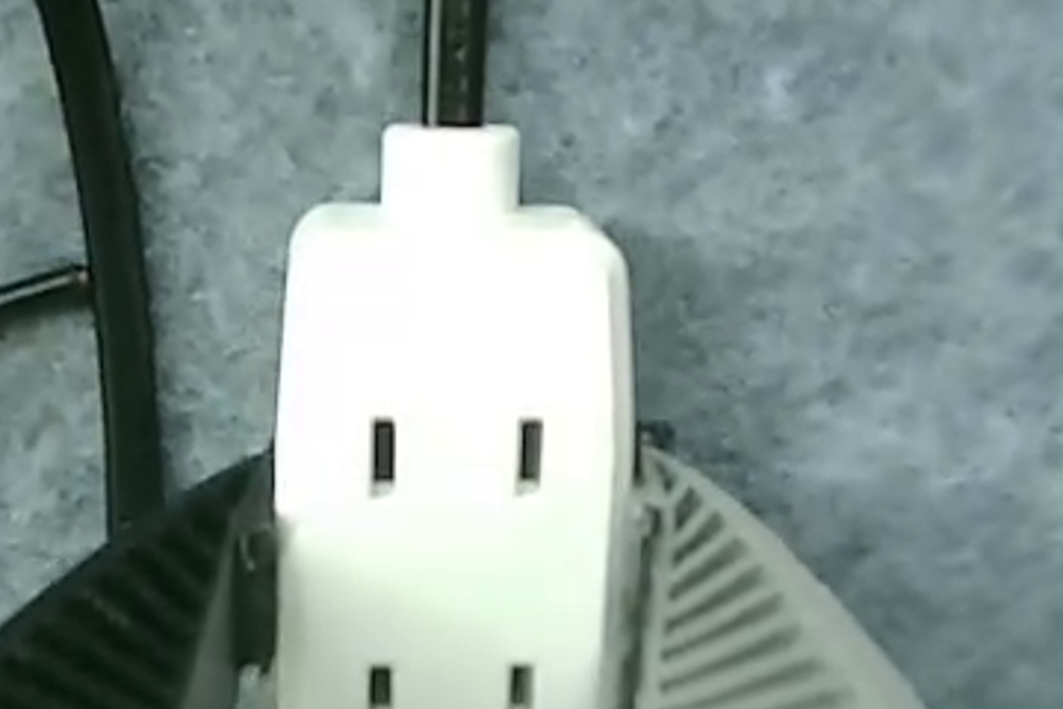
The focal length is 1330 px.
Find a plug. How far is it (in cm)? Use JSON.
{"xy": [453, 447], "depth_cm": 11.3}
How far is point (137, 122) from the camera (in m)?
0.12
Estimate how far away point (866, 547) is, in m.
0.13
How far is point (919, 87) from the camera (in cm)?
11.3
